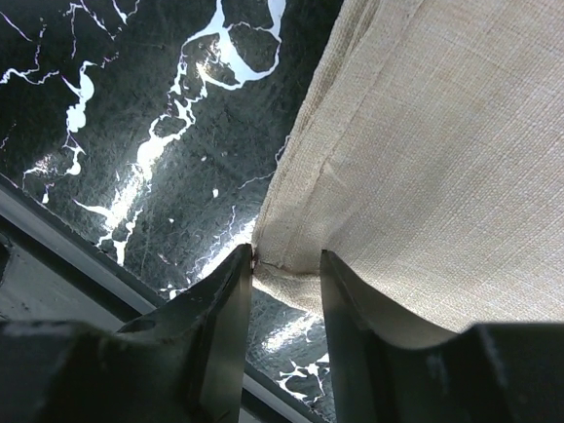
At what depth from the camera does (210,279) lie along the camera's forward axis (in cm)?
10.9

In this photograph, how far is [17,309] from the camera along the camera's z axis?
0.256m

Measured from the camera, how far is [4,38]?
14.5cm

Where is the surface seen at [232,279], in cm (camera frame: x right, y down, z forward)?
(-1.4, 1.9, 10.9)

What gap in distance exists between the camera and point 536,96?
0.328 ft

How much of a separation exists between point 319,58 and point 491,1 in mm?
47

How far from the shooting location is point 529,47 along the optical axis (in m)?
0.095

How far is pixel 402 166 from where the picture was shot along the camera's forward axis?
0.121 meters

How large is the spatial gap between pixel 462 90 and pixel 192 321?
9.2 centimetres

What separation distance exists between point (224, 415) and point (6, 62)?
157 mm

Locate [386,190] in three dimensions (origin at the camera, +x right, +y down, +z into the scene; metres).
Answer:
(0.035, -0.007, 0.127)

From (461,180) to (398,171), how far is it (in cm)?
1.9

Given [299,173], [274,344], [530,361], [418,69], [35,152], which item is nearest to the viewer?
[530,361]

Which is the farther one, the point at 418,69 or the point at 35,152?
the point at 35,152

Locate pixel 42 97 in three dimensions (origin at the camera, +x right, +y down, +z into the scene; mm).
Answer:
(-98, -46, 155)

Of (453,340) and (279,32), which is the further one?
(279,32)

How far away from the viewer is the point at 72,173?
17.4 centimetres

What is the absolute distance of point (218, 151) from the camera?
5.67 inches

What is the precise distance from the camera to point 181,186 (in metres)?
0.159

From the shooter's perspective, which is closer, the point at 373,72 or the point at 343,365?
the point at 343,365

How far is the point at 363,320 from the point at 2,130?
0.593 feet

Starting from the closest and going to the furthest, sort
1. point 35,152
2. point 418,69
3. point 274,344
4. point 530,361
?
1. point 530,361
2. point 418,69
3. point 35,152
4. point 274,344

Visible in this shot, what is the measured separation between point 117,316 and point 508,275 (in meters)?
0.208
